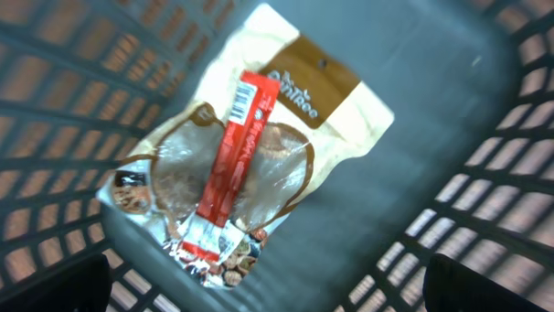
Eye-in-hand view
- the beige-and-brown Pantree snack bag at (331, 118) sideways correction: right: 2in
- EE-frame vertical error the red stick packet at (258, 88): up: 1in
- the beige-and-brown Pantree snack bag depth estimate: 10in
